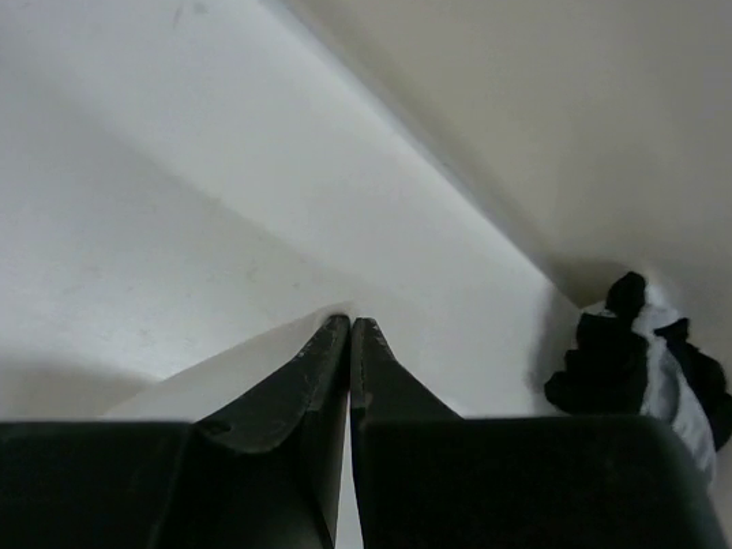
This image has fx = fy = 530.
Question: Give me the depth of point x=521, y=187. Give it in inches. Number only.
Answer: 24.4

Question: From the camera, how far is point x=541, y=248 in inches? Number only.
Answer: 28.4

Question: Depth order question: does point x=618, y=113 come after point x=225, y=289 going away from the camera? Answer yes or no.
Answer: yes

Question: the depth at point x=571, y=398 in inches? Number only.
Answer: 25.6

